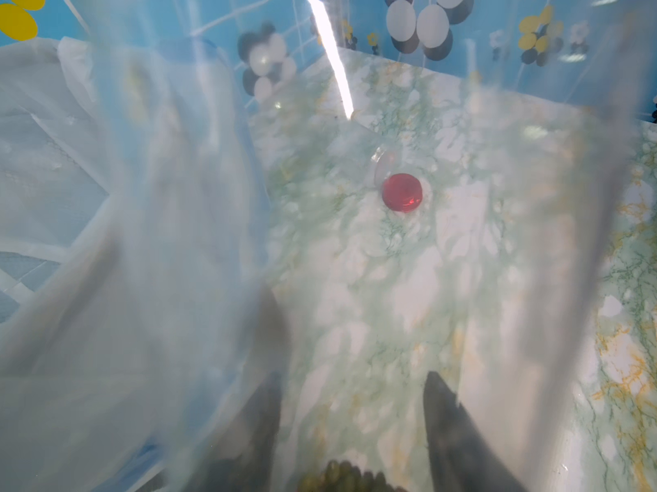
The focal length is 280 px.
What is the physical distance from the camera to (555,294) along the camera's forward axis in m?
0.32

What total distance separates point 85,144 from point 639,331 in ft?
1.84

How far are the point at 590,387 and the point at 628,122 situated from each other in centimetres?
46.3

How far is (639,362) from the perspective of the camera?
0.898 feet

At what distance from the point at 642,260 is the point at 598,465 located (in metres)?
0.24

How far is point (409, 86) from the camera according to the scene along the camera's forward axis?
569mm

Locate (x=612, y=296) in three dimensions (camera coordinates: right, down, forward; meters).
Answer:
(0.338, 0.057, 0.308)

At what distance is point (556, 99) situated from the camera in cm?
51.0

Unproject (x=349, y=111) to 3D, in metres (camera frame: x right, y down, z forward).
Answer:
(0.045, -0.259, 0.549)

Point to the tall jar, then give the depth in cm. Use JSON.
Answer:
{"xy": [402, 193], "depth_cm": 41.3}

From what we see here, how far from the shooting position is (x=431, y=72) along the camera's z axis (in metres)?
0.59

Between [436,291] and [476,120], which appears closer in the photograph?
[436,291]

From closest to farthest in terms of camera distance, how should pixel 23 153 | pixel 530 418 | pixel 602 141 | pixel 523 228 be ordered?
pixel 23 153
pixel 530 418
pixel 523 228
pixel 602 141

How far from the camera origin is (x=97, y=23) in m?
0.39

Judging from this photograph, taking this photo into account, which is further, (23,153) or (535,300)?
(535,300)

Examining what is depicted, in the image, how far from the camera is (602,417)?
25.8 centimetres

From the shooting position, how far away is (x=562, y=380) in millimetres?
277
